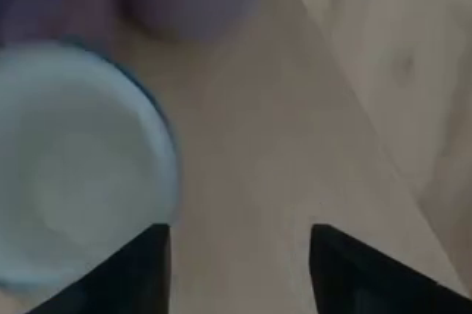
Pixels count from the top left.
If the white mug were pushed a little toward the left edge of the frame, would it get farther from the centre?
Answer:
yes
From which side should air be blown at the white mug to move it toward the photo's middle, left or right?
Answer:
left
